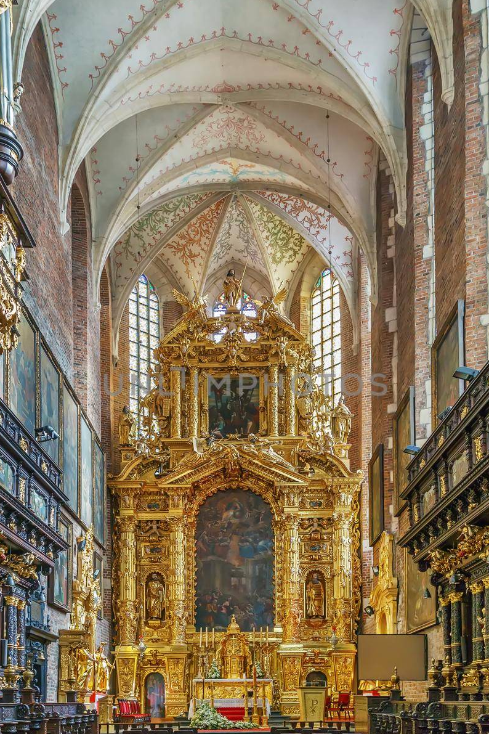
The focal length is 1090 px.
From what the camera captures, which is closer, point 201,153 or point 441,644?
point 441,644

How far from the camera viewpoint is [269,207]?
113 feet

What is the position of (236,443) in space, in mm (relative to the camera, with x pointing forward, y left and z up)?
(32472, 230, -2279)

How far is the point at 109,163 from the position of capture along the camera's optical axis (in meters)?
29.5

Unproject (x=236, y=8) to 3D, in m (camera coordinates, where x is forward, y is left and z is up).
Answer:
(23.75, 0.18, 7.78)

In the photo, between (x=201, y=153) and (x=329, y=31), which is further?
(x=201, y=153)

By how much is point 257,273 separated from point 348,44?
52.9 feet

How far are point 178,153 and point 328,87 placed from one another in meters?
6.59

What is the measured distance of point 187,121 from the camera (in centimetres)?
2859

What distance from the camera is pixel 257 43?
24.5 meters

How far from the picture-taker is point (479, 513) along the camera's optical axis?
13629 mm

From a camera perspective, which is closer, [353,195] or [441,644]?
[441,644]

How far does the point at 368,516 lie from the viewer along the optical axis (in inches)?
1256

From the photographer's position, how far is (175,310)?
38.4m

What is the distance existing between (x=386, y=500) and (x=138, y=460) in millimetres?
9122

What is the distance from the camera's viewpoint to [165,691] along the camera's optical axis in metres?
30.6

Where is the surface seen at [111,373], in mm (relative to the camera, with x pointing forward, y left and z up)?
(34869, 4248, -218)

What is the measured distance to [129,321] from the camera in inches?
1451

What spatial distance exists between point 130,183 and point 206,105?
308 cm

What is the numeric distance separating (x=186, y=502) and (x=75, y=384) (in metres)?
6.30

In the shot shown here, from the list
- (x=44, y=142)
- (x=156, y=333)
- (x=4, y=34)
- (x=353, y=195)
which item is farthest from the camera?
(x=156, y=333)

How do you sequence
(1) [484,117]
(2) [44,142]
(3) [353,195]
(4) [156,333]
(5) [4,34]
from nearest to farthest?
(5) [4,34] → (1) [484,117] → (2) [44,142] → (3) [353,195] → (4) [156,333]

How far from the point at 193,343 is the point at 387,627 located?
38.6ft
